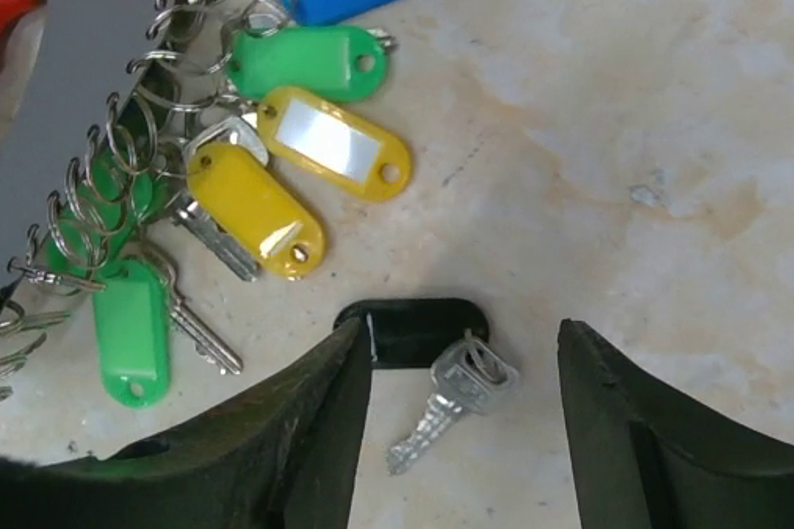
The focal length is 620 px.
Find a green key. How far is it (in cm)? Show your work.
Location: (339, 63)
Edges: (227, 64), (387, 64)
Size in pixels = 387 - 227 = 160 px
Physical size ≈ 4.8 cm
Depth = focal length * physical size / size in pixels = 620 * 4.8 / 160 = 18.6 cm
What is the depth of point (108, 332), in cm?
19.0
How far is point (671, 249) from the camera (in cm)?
18.6
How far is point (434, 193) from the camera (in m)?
0.188
